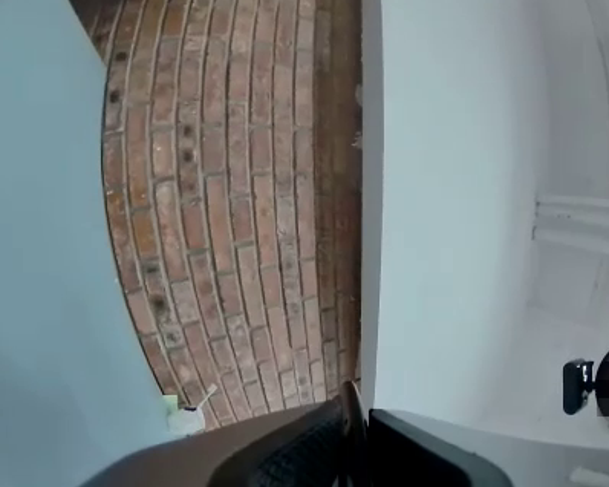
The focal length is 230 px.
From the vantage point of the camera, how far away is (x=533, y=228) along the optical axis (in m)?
1.129

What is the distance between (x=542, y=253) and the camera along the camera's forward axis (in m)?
1.215

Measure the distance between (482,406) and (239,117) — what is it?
254.5cm

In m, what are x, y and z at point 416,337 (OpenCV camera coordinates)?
(0.419, 0.349, 0.748)

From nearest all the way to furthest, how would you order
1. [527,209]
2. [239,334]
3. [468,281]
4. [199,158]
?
[199,158] → [239,334] → [468,281] → [527,209]

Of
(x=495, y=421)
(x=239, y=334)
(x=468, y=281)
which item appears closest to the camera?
(x=239, y=334)

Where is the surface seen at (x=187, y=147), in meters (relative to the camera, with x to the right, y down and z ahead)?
(-0.287, -0.237, 0.555)

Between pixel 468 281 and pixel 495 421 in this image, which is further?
pixel 495 421

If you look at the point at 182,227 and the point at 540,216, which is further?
the point at 540,216

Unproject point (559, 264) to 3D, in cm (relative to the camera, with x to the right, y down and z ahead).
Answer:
(185.6, 4.5, 108.6)

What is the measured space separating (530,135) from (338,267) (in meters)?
1.420

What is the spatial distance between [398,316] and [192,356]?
65.4cm

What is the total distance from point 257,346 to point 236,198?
43.6 centimetres

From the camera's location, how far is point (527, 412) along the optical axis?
112.3 cm

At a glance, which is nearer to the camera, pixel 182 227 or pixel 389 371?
pixel 182 227

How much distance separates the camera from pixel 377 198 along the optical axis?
2.096ft

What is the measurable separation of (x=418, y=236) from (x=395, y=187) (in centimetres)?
18.0

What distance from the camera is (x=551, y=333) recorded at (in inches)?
43.35

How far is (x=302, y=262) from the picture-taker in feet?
2.307

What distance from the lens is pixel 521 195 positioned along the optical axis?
974 millimetres

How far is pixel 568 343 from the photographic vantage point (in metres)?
0.954

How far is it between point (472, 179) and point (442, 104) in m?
0.308

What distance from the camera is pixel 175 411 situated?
54.4 cm
